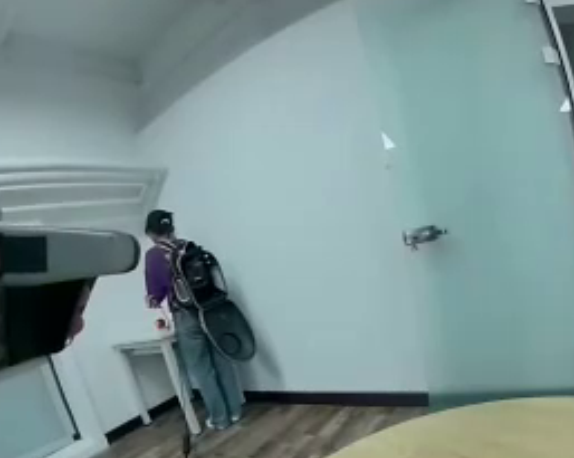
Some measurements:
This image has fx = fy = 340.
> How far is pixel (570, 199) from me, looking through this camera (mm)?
1220 mm.
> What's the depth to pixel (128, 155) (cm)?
315.8 cm.
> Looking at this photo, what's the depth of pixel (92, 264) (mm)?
186 mm.
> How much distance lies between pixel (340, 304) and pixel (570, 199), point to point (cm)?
133.7 cm.
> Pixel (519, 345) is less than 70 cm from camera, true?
No.
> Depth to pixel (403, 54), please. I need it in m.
1.710 m.
